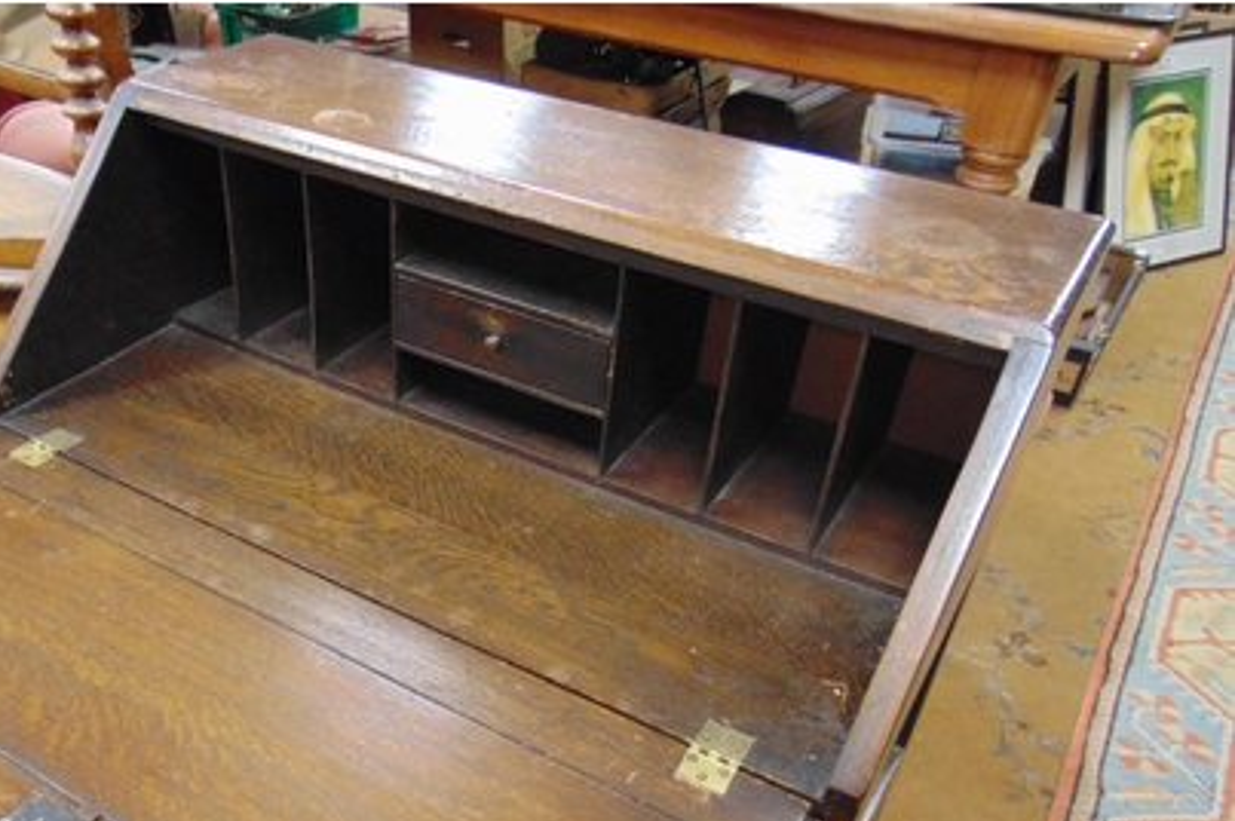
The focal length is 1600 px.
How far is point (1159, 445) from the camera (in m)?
2.975
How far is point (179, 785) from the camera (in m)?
1.473
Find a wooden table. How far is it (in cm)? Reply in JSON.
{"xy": [841, 53], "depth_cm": 220.7}
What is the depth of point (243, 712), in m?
1.531
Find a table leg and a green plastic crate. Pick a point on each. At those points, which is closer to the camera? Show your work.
Table leg: pixel (1003, 114), depth ≈ 213.4 cm
Green plastic crate: pixel (283, 22), depth ≈ 407.7 cm
Compare the depths: 213.4 < 407.7
Closer: table leg
